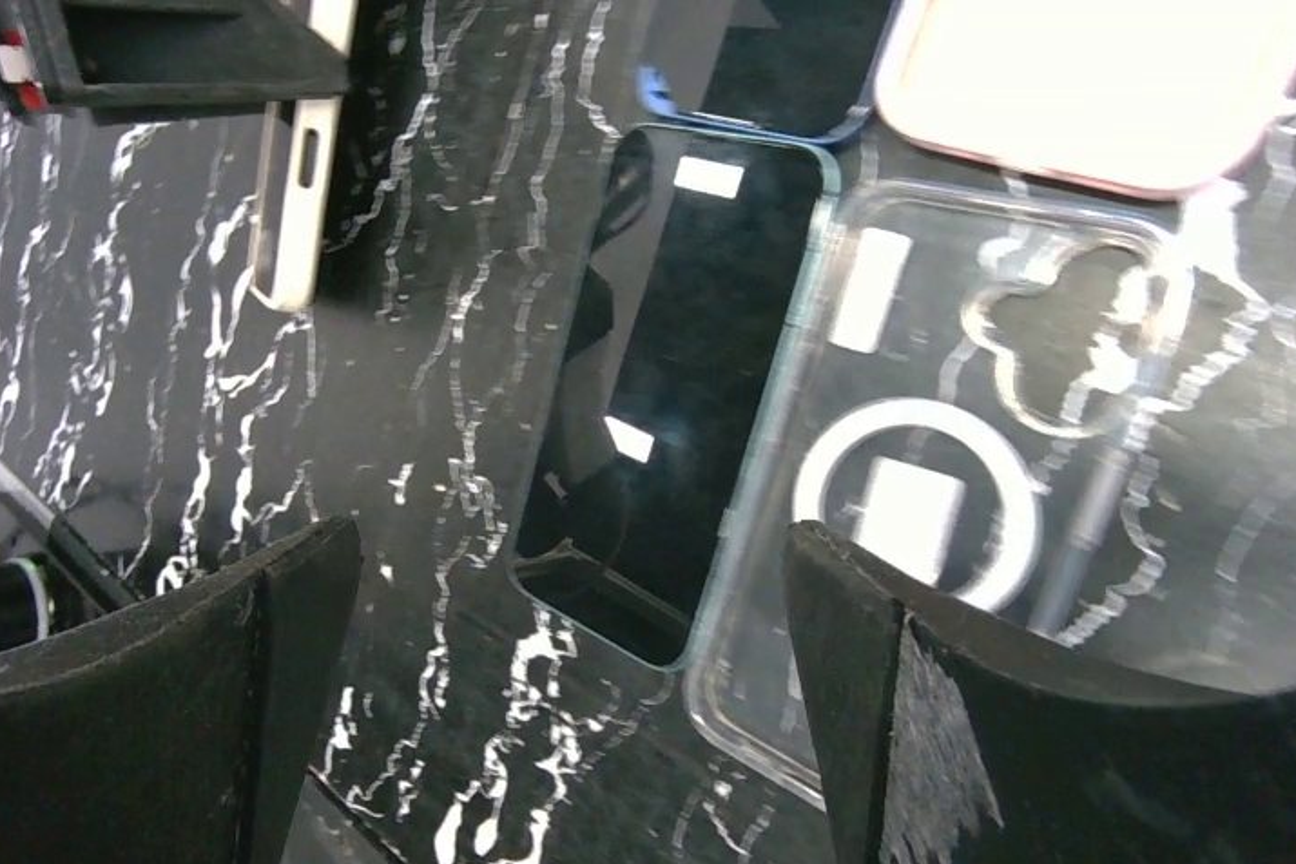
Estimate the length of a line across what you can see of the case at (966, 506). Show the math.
Real span ≈ 8.0 cm
Edges: (765, 438), (1096, 551)
Span in pixels = √((1096 - 765)² + (551 - 438)²) = 350 px
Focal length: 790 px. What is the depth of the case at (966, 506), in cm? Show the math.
Distance from the camera = focal length · real span / span in pixels = 790 · 8.0 / 350 = 18.1 cm
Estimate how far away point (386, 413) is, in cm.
29.5
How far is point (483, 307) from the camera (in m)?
0.268
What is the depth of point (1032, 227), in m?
0.177
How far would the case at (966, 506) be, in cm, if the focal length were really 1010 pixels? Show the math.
Distance from the camera = focal length · real span / span in pixels = 1010 · 8.0 / 350 = 23.1 cm
